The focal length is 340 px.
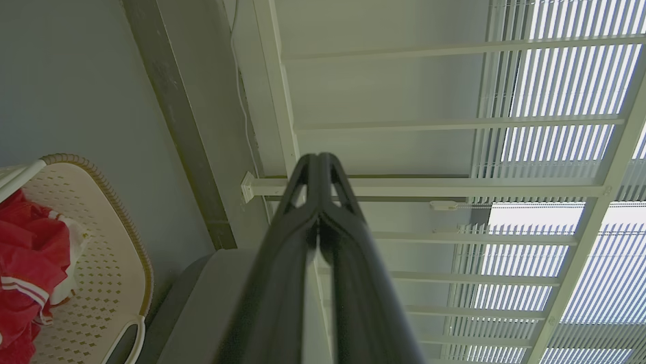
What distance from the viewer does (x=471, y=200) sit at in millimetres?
1065

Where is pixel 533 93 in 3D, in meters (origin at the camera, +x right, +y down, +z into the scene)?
(0.549, -0.230, 0.871)

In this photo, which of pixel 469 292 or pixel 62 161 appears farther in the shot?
pixel 469 292

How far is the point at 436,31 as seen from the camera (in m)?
0.831

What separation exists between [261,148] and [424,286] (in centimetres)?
79.9

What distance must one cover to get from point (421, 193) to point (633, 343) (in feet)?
4.118

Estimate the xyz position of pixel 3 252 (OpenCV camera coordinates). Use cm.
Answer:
(-36.1, 8.1, 35.4)

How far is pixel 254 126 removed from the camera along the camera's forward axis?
1.112 meters

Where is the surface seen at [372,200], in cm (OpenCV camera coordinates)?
(17.7, 6.2, 122.6)

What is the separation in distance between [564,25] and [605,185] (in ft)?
1.435

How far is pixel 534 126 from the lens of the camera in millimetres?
898

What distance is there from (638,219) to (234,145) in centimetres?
129.3

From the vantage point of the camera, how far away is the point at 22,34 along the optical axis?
0.414 m

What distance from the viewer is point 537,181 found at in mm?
963

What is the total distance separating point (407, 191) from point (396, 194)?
34 mm

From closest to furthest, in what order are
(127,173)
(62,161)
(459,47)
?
(62,161) → (127,173) → (459,47)

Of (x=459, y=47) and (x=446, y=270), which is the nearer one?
(x=459, y=47)

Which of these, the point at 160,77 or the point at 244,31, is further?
the point at 244,31

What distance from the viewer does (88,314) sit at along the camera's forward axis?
481 millimetres

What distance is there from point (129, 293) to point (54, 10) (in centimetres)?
45.1

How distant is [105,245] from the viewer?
0.482 meters

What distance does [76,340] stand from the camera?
1.482ft

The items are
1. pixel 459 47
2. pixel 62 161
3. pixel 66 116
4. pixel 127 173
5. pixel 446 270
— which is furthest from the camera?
pixel 446 270
